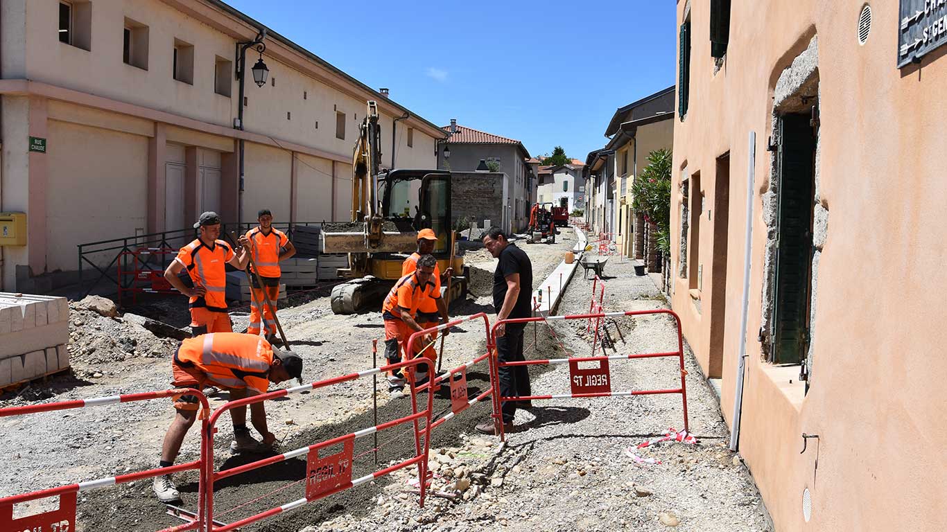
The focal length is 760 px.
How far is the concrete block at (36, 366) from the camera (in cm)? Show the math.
Opposite edges: (34, 351), (34, 379)
Actual size ≈ 29.5 cm
Size in pixels = 379 − 351 = 28 px
Distance from the camera = focal length × actual size / size in pixels = 760 × 29.5 / 28 = 800.7 cm
